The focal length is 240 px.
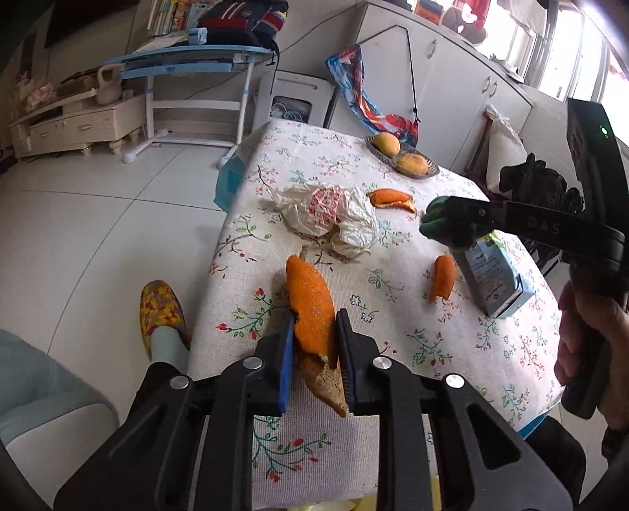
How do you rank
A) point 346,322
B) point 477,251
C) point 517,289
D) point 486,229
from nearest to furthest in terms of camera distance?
point 346,322, point 486,229, point 517,289, point 477,251

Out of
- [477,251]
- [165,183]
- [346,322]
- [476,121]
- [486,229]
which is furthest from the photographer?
[476,121]

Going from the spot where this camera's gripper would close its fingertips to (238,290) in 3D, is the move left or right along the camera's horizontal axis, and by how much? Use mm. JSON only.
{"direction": "left", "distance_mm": 47}

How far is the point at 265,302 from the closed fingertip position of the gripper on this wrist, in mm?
33

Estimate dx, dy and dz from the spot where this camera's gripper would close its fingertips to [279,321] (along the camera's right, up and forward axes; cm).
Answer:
(-2.0, -0.5, 0.9)

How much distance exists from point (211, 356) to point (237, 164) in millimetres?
442

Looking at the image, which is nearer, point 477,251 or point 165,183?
point 477,251

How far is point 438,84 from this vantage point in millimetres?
894

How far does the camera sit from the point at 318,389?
93 millimetres

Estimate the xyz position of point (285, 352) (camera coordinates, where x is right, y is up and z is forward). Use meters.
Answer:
(-0.010, -0.038, 0.088)

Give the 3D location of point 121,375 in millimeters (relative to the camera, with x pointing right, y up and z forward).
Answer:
(-453, -284, 384)

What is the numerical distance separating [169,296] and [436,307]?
0.52 m

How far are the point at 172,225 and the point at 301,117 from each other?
0.81m

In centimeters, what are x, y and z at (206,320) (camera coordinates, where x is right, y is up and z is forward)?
(-6.1, -3.7, 12.7)

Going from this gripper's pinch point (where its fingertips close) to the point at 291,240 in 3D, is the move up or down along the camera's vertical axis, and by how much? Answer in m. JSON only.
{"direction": "up", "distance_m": 0.047}

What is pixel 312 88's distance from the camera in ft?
3.17

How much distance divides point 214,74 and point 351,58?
0.76m

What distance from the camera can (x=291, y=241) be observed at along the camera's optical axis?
19.0cm

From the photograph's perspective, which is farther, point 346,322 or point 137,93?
point 137,93

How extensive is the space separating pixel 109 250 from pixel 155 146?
2.745 ft

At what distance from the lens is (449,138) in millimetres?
1114

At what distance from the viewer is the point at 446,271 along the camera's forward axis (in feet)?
0.63

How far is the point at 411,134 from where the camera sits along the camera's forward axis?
1.07m

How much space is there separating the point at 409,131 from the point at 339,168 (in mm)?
1019

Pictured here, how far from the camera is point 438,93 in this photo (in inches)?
36.66

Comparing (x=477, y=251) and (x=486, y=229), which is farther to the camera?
(x=477, y=251)

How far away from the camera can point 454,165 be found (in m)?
1.24
